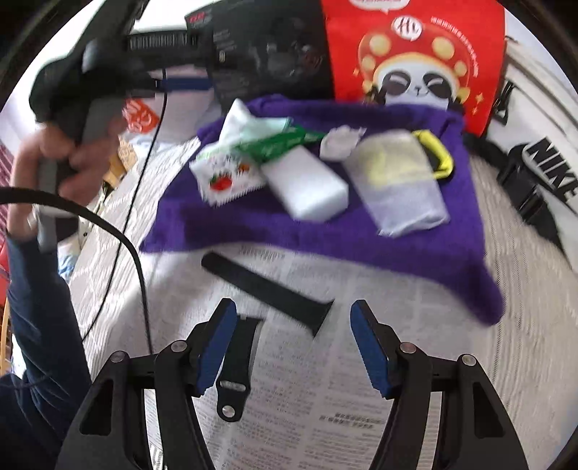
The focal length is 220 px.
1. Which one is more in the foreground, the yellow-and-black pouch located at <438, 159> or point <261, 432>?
point <261, 432>
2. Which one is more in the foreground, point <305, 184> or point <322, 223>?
point <322, 223>
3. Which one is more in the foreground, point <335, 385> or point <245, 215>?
point <335, 385>
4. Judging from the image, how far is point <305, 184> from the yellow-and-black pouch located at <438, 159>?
149 mm
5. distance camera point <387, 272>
174 mm
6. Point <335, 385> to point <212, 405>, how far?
104 mm
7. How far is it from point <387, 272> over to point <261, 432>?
167 mm
